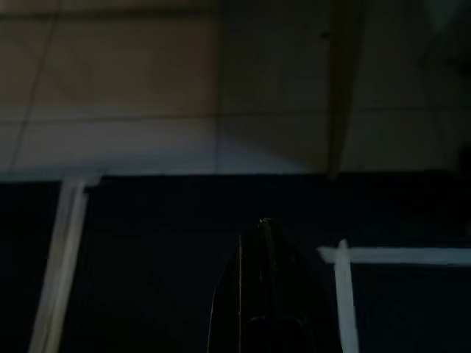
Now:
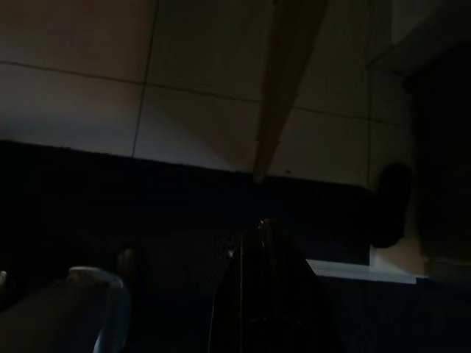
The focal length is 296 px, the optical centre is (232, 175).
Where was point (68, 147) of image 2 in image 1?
[164, 174]
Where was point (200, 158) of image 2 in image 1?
[275, 167]
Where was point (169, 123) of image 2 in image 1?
[243, 142]
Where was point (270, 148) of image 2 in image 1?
[341, 133]
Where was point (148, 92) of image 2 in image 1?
[222, 121]
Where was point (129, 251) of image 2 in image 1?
[226, 254]
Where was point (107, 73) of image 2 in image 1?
[187, 113]
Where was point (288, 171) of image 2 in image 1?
[360, 166]
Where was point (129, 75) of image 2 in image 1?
[205, 110]
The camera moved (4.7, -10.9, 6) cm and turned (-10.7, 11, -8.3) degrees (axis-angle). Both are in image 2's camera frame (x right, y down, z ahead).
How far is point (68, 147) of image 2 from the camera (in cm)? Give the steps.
Match in image 1: (164, 174)
Lens distortion: small
With the camera's turn undone = (164, 174) rotated by (10.7, -11, 8.3) degrees = (104, 101)
Shift in y = 101 - 147 = -46 px
Pixels from centre = 101 - 175 = -74 px
Depth = (focal length * move down - pixels from centre * move ahead) / shift = (296 * (-10.9) - (-74) * 6) / (-46) = (-3226.4 - (-444)) / (-46) = -2782.4 / (-46) = 60.5 cm
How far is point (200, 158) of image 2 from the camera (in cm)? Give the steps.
Match in image 1: (275, 167)
Lens distortion: small
With the camera's turn undone = (275, 167) rotated by (10.7, -11, 8.3) degrees = (223, 113)
Shift in y = 113 - 158 = -45 px
Pixels from centre = 113 - 175 = -62 px
Depth = (focal length * move down - pixels from centre * move ahead) / shift = (296 * (-10.9) - (-62) * 6) / (-45) = (-3226.4 - (-372)) / (-45) = -2854.4 / (-45) = 63.4 cm
